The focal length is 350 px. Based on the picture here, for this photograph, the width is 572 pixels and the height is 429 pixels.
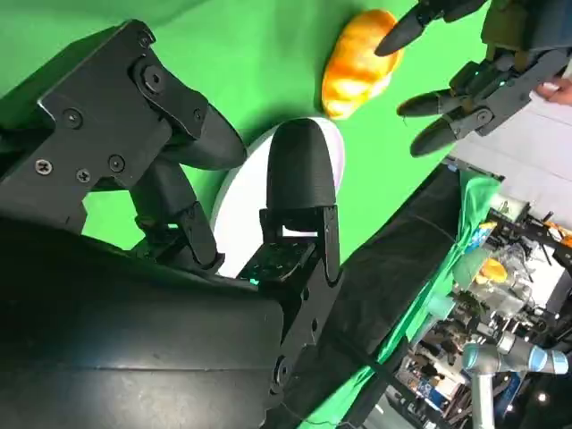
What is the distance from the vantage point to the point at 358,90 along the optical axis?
0.315 metres

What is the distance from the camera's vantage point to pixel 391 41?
0.883 feet

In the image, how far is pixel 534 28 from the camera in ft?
0.661

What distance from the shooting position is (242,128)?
0.931ft

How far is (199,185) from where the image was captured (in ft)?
0.936

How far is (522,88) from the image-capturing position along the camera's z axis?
0.236 metres

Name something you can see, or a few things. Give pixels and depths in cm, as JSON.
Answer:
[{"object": "bread", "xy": [357, 67], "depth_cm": 30.2}]

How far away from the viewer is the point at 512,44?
216 mm

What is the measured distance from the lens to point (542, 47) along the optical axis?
0.205 meters
